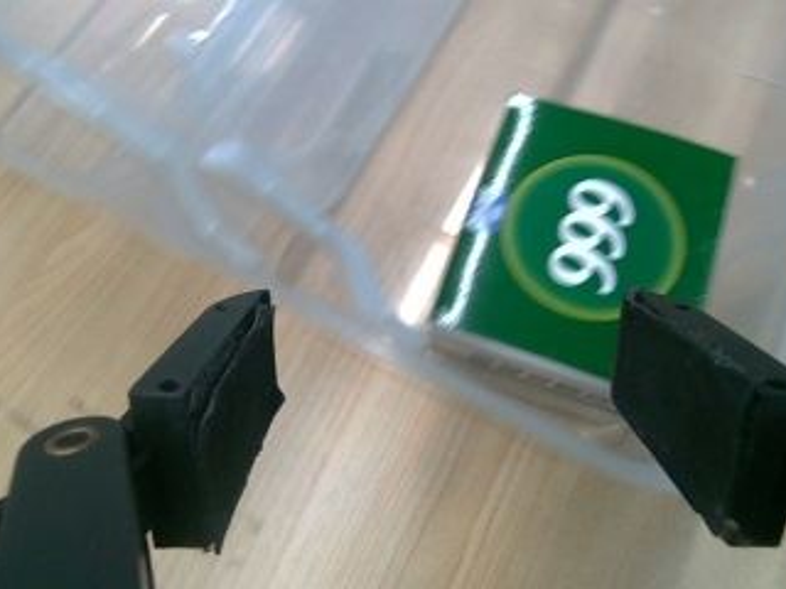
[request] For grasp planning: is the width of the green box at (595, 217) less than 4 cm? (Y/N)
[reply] N
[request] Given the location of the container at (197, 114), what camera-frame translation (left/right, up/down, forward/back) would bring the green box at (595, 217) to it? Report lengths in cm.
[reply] Left by 17 cm, up by 8 cm and forward by 13 cm
